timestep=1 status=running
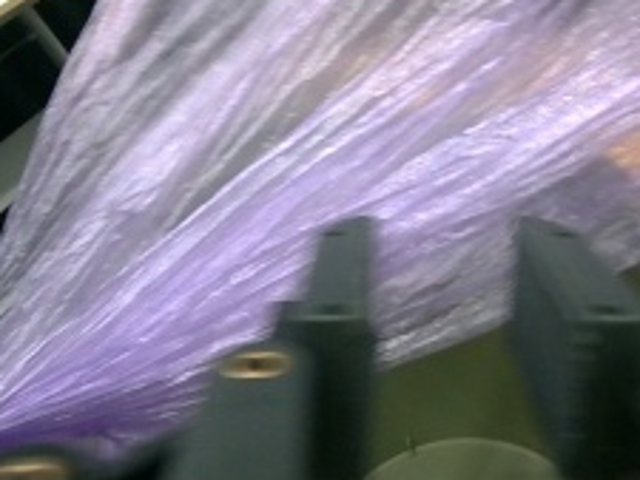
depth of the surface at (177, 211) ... 13 cm
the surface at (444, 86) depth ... 13 cm
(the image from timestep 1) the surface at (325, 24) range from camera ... 14 cm
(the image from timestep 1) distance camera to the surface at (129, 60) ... 15 cm
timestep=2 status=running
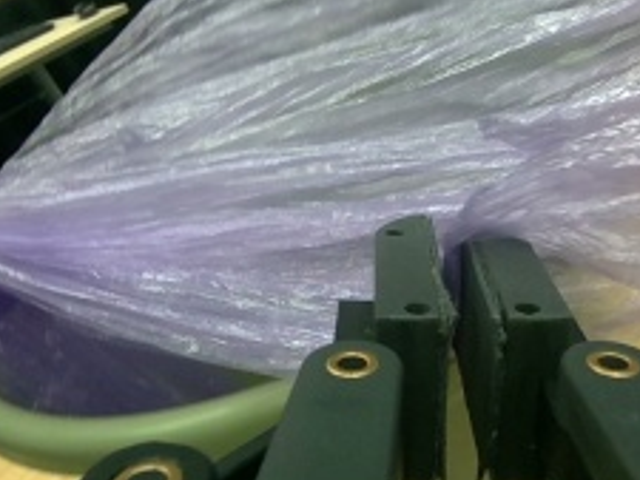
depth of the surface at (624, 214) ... 10 cm
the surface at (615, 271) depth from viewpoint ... 10 cm
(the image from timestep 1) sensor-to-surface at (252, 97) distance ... 13 cm
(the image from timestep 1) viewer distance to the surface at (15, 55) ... 199 cm
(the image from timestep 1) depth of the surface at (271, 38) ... 14 cm
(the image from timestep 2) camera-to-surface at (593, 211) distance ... 10 cm
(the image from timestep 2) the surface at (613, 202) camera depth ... 10 cm
